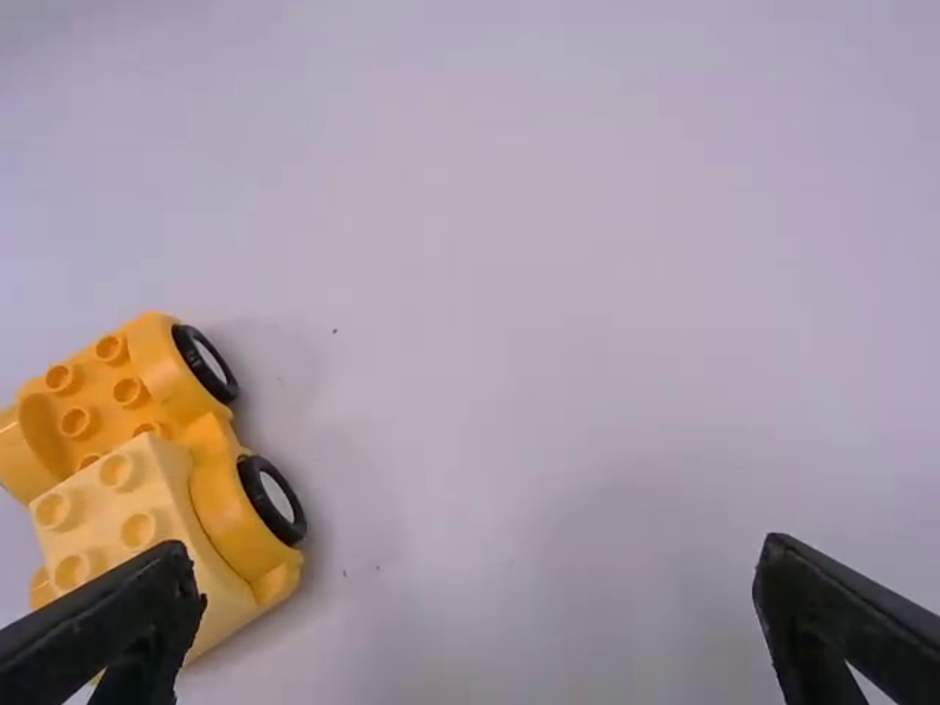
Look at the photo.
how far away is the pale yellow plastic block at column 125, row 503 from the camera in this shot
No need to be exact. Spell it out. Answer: thirteen centimetres
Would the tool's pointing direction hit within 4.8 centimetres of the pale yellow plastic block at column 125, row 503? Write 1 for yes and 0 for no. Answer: 0
